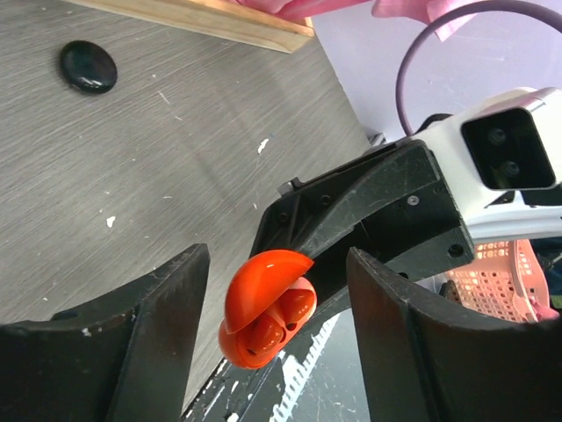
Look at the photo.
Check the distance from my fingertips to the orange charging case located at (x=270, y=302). approx. 3 centimetres
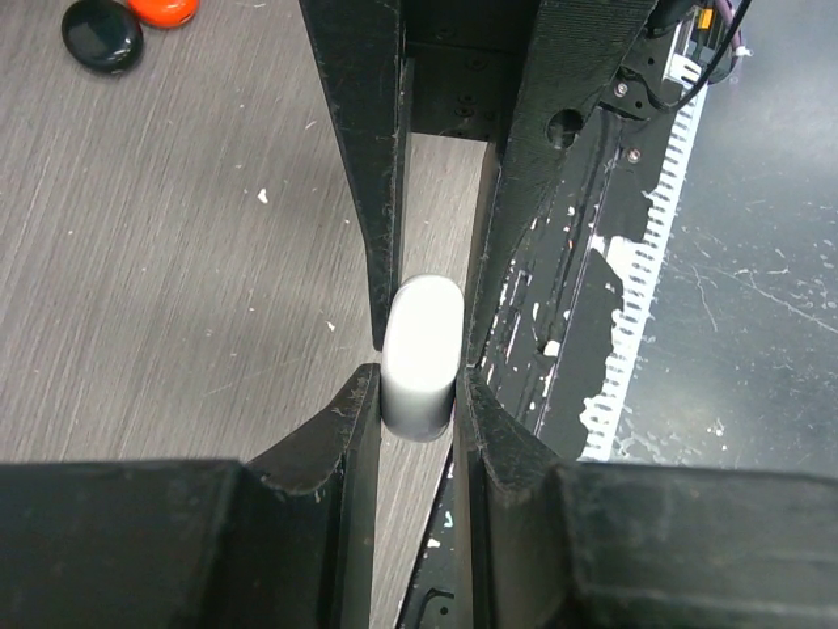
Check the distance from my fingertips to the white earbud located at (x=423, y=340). approx. 2 centimetres
